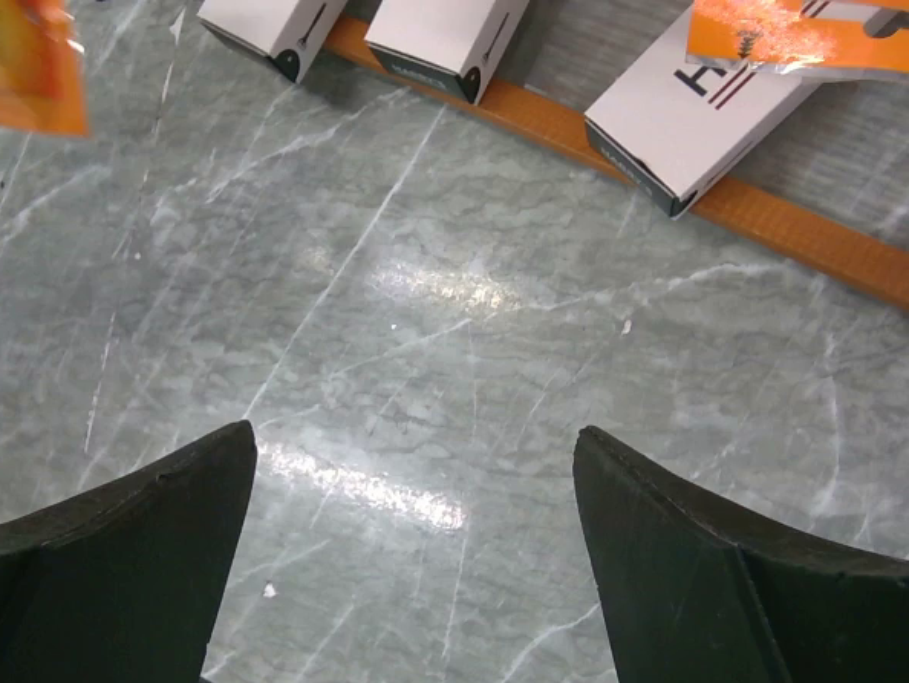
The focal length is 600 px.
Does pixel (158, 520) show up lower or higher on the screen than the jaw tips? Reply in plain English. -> In the image, pixel (158, 520) appears lower than the jaw tips.
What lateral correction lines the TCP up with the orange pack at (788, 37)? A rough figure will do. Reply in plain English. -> The sideways correction needed to align the end effector with the orange pack at (788, 37) is 0.08 metres to the right.
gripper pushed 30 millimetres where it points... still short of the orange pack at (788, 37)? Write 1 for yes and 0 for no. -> 1
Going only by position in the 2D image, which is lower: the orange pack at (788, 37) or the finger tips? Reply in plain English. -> In the 2D image, the finger tips appear lower than the orange pack at (788, 37).
